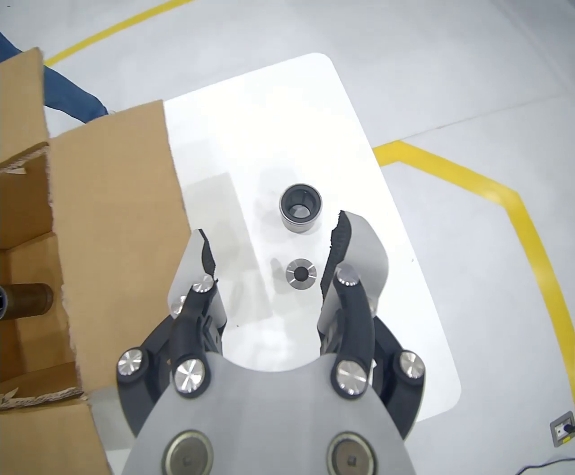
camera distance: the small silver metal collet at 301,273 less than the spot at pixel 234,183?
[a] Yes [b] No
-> a
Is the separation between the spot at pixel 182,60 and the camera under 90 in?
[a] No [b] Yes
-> b
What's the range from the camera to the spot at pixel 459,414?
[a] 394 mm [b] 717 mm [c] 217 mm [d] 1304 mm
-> b
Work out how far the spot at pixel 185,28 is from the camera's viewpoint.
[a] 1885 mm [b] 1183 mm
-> b
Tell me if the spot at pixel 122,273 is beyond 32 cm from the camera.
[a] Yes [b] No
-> b
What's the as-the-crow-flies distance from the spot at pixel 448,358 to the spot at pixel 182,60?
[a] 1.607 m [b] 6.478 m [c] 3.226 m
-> a
